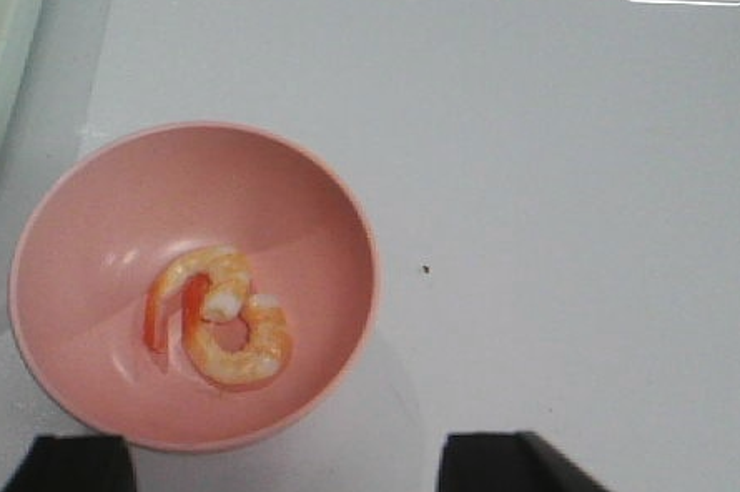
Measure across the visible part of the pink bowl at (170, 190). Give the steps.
Physical size ≈ 13.3 cm
Edges: (10, 286), (378, 286)
Apparent size = 378 - 10 = 368 px
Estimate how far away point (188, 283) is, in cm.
34.7
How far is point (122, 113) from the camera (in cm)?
40.6
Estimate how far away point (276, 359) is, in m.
0.33
